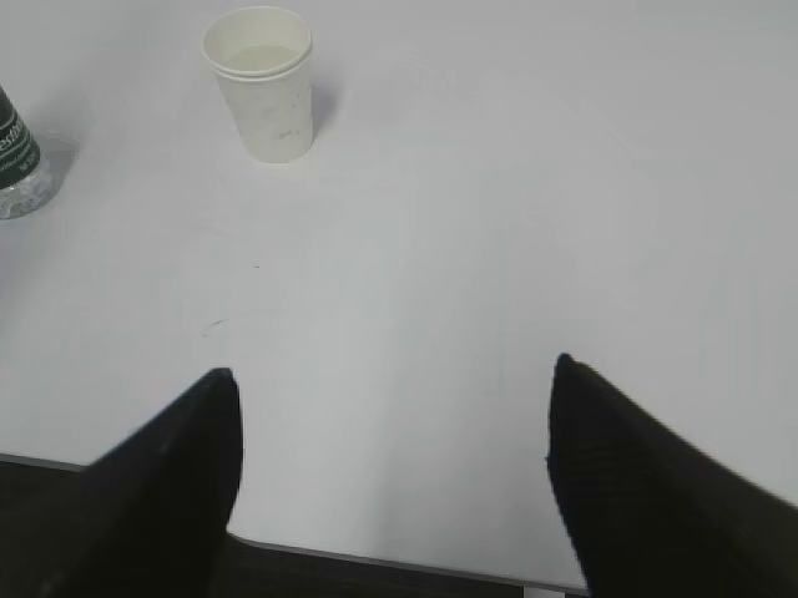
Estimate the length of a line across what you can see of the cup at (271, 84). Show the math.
Physical size: about 6.0 cm
Edges: (220, 84), (311, 84)
Size in pixels = 311 - 220 = 91 px
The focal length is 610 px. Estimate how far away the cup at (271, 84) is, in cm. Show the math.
Depth = focal length * physical size / size in pixels = 610 * 6.0 / 91 = 40.2 cm
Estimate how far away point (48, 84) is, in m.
0.515
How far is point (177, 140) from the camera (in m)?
0.479
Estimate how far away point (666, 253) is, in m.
0.423
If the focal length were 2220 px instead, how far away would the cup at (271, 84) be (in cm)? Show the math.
Depth = focal length * physical size / size in pixels = 2220 * 6.0 / 91 = 146.4 cm
